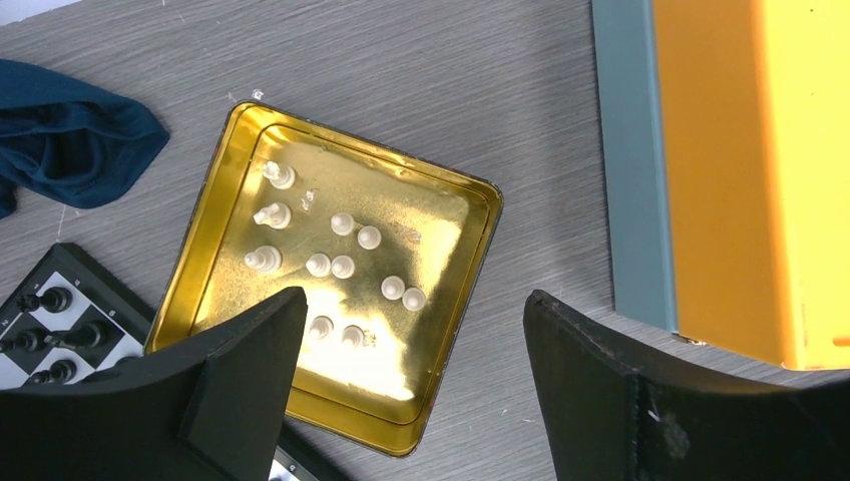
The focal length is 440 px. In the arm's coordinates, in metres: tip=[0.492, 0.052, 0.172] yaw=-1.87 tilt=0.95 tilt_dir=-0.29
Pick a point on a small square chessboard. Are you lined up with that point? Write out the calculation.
Small square chessboard: pixel (98, 303)
Spot straight below the gripper: (418, 289)
Offset right in the picture ≈ -0.213 m
Offset up in the picture ≈ -0.008 m
Picture right, in the arm's axes = (cos(yaw), sin(yaw)) = (cos(-1.87), sin(-1.87)) = (-0.295, -0.956)
Picture up, in the arm's axes = (-sin(yaw), cos(yaw)) = (0.956, -0.295)
Move = offset right * picture right + offset up * picture up = -0.213 * (-0.295, -0.956) + (-0.008) * (0.956, -0.295) = (0.055, 0.206) m
New position = tip + move = (0.492, 0.052) + (0.055, 0.206) = (0.547, 0.258) m
Length of the move = sqrt(0.055^2 + 0.206^2) = 0.213 m
Lined up (within 0.02 m)? 0.213 >= 0.02, so no
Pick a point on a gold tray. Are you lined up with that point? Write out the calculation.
Gold tray: pixel (364, 388)
Spot straight below the gripper: (418, 289)
Offset right in the picture ≈ -0.038 m
Offset up in the picture ≈ -0.068 m
Picture right, in the arm's axes = (cos(yaw), sin(yaw)) = (cos(-1.87), sin(-1.87)) = (-0.295, -0.956)
Picture up, in the arm's axes = (-sin(yaw), cos(yaw)) = (0.956, -0.295)
Move = offset right * picture right + offset up * picture up = -0.038 * (-0.295, -0.956) + (-0.068) * (0.956, -0.295) = (-0.054, 0.056) m
New position = tip + move = (0.492, 0.052) + (-0.054, 0.056) = (0.438, 0.108) m
Length of the move = sqrt((-0.054)^2 + 0.056^2) = 0.078 m
Lined up (within 0.02 m)? 0.078 >= 0.02, so no
